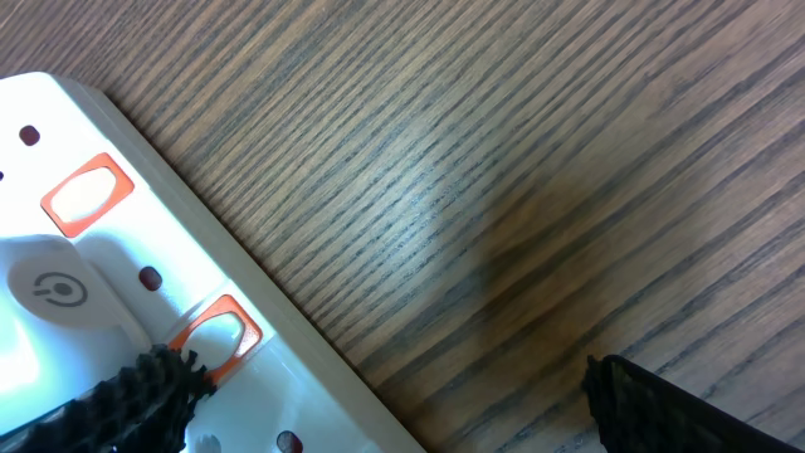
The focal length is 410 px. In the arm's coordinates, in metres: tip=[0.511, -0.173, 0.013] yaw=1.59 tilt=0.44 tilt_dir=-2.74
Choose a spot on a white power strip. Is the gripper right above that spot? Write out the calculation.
White power strip: pixel (93, 190)
Where the gripper would land: (412, 344)
Gap right in the image ≈ -0.086 m
Gap up in the image ≈ 0.045 m
Image right, in the arm's axes = (cos(yaw), sin(yaw)) = (cos(1.59), sin(1.59)) = (-0.019, 1.000)
Image up, in the arm's axes = (-sin(yaw), cos(yaw)) = (-1.000, -0.019)
Move = gap right * image right + gap up * image up = -0.086 * (-0.019, 1.000) + 0.045 * (-1.000, -0.019) = (-0.043, -0.087) m
New position = tip + move = (0.511, -0.173) + (-0.043, -0.087) = (0.468, -0.260) m
Distance to move = sqrt((-0.043)^2 + (-0.087)^2) = 0.097 m
Lined up (within 0.02 m)? 0.097 >= 0.02, so no
